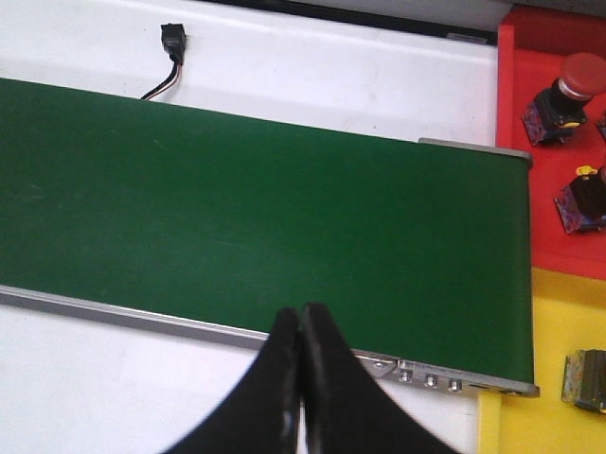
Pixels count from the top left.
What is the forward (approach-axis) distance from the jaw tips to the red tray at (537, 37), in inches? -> 14.5 in
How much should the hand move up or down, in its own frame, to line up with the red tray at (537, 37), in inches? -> 2.9 in up
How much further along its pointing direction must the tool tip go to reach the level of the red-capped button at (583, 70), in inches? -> 10.2 in
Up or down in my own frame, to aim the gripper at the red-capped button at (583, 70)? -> up
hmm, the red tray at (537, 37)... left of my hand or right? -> right
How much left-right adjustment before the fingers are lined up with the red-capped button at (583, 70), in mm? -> 201 mm right
